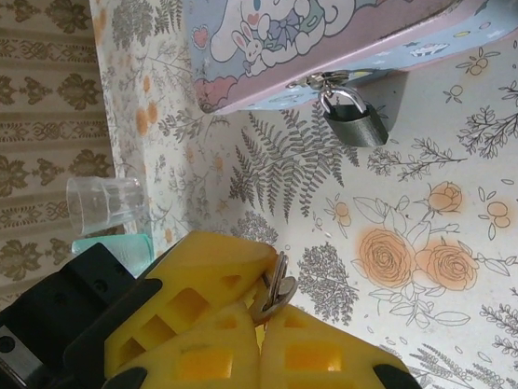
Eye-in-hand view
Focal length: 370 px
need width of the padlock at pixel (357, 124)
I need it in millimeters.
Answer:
27 millimeters
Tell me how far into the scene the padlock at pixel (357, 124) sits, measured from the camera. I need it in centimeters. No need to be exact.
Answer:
21 centimeters
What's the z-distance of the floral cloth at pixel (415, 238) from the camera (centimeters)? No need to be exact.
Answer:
22 centimeters
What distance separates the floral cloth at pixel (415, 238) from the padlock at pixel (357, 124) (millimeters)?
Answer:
77 millimeters
